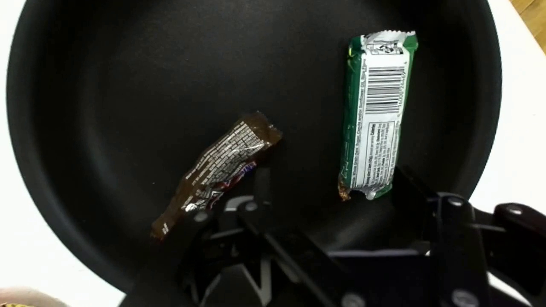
* **depth at the green-and-white bar wrapper at x=377, y=115:** 211 millimetres
* **direct distance the brown wrapper at x=217, y=170–the green-and-white bar wrapper at x=377, y=115:** 113 millimetres
* **the surface at x=192, y=55 distance from viewpoint:** 207 millimetres
